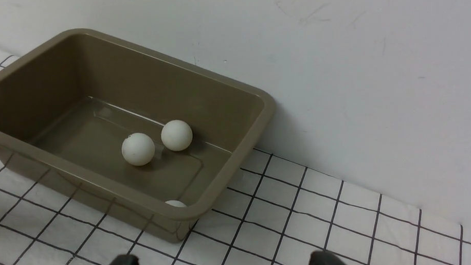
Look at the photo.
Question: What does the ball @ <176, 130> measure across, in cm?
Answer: about 3.9 cm

